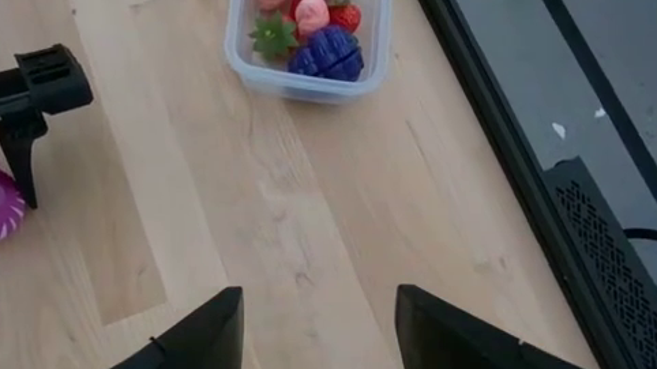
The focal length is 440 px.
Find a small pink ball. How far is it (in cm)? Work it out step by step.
Location: (311, 10)
Edges: (297, 19), (328, 11)
Size in the image = √((328 - 297)² + (19 - 11)²) = 32 px
Real size ≈ 2.5 cm
Distance from the camera = focal length × real size / size in the image = 440 × 2.5 / 32 = 34.4 cm
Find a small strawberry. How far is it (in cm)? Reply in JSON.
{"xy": [345, 14], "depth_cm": 36.5}
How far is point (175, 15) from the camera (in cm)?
37.5
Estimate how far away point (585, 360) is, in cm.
34.8
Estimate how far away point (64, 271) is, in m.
0.316
